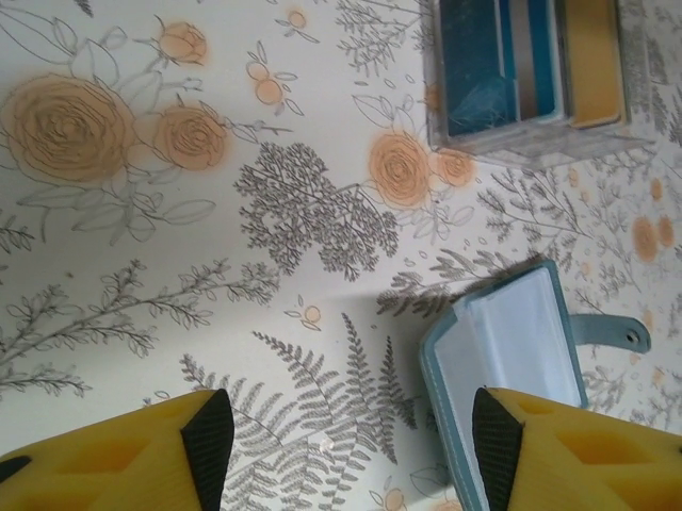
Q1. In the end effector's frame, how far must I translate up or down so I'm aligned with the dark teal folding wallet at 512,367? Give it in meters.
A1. down by 0.089 m

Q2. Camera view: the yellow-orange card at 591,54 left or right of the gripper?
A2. right

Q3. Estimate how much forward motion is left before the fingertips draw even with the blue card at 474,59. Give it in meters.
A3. around 0.176 m

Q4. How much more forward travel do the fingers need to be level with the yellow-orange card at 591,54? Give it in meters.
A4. around 0.172 m

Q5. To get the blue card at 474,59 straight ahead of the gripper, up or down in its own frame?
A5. up

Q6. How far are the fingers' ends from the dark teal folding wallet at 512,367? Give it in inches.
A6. around 6.8 in

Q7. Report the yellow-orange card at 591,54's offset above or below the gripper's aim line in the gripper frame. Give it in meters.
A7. up by 0.073 m

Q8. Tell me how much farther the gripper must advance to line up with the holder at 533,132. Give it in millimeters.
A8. around 150 mm

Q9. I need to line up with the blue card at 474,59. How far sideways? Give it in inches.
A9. right by 2.6 in

